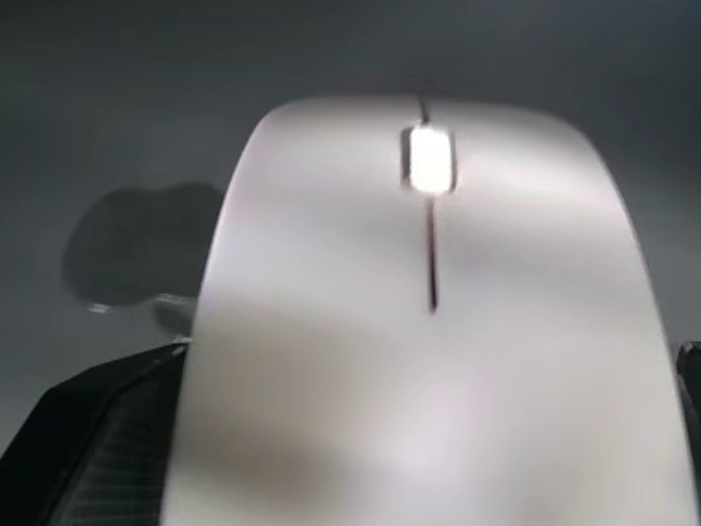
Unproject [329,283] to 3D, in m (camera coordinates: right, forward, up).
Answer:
(-0.003, 0.090, -0.003)

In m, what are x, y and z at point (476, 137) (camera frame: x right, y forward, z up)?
(0.019, 0.109, 0.019)

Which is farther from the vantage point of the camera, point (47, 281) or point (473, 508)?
point (47, 281)

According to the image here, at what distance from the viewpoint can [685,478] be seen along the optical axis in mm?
76

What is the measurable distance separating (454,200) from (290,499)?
4.6 cm

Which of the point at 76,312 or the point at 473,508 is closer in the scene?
the point at 473,508

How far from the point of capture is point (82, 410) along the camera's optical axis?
75 millimetres

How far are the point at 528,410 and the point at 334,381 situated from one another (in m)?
0.022

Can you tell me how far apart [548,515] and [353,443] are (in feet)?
0.072

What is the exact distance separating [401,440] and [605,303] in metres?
0.033

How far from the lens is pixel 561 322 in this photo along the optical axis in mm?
87

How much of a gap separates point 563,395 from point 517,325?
0.034 ft

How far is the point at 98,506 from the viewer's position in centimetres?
6.9

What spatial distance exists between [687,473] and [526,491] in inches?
0.75

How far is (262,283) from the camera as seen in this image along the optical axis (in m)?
0.090

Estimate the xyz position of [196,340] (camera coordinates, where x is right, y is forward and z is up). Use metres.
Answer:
(-0.018, 0.085, -0.009)

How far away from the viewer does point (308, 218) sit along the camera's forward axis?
0.098 m

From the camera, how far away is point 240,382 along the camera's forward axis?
0.081m

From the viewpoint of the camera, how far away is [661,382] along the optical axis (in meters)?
0.084

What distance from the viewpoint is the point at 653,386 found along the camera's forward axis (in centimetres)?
8.3

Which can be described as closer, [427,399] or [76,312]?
[427,399]
